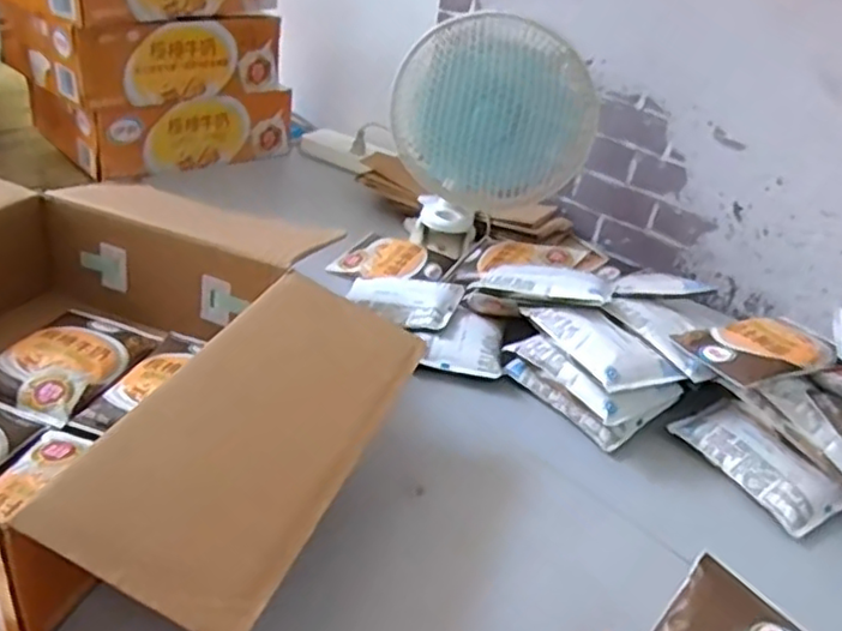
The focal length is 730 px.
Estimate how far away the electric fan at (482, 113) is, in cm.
84.3
